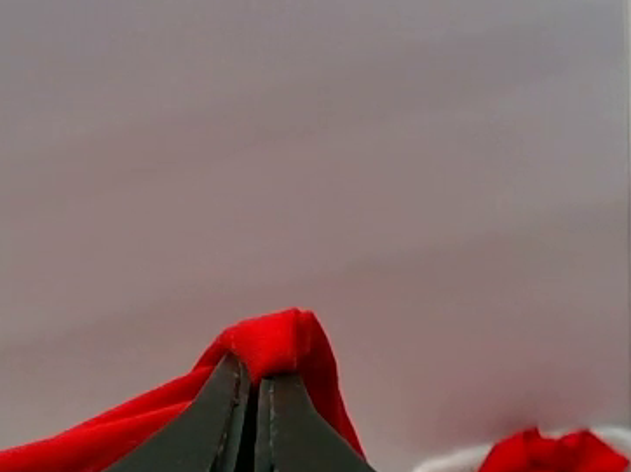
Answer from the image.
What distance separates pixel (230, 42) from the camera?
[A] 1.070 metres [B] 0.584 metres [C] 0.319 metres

[B] 0.584 metres

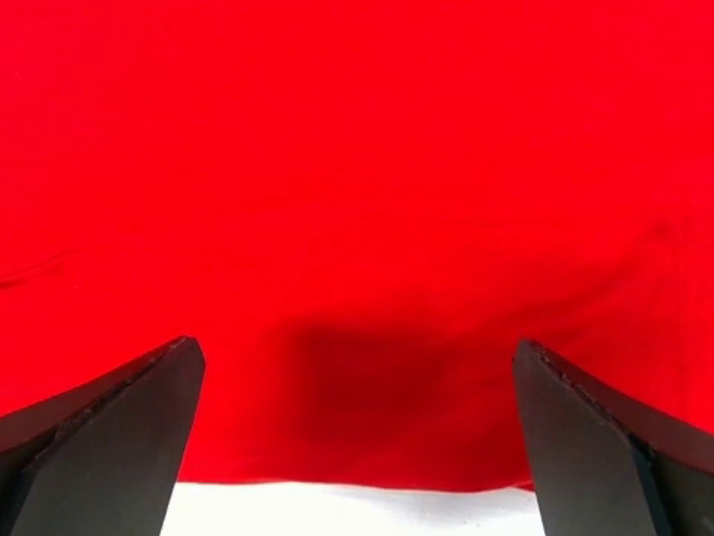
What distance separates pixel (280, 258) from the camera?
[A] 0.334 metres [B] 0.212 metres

[B] 0.212 metres

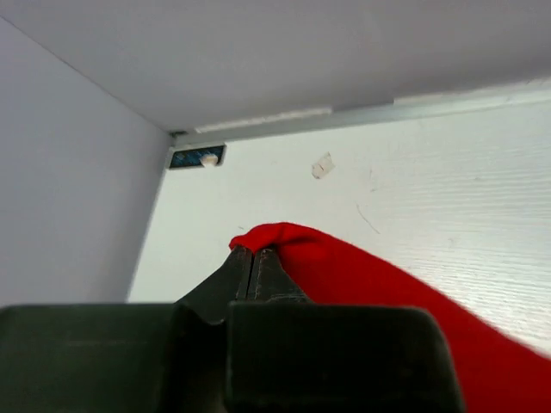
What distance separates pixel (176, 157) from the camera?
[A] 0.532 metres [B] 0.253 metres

[A] 0.532 metres

